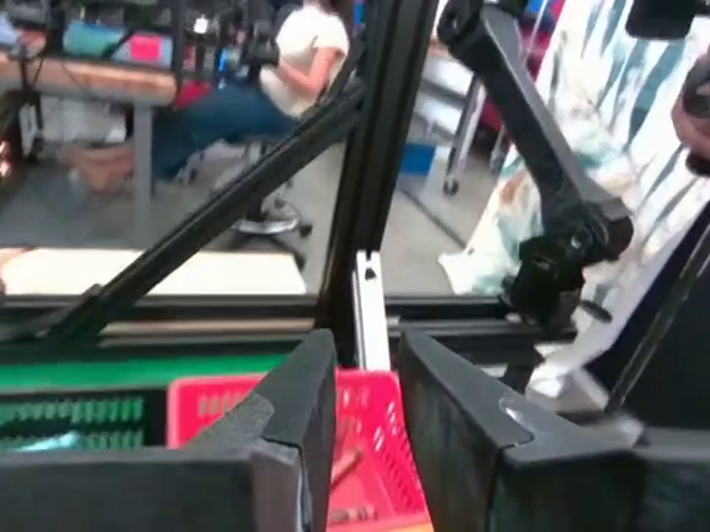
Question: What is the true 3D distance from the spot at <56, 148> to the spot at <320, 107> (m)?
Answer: 2.272

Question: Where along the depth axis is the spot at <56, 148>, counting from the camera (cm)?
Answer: 210.6

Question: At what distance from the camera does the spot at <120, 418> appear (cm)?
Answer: 28.6

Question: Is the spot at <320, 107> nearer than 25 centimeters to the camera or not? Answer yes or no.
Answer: no

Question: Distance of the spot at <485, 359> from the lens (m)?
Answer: 0.504

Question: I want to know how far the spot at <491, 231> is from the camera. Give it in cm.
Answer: 262.8

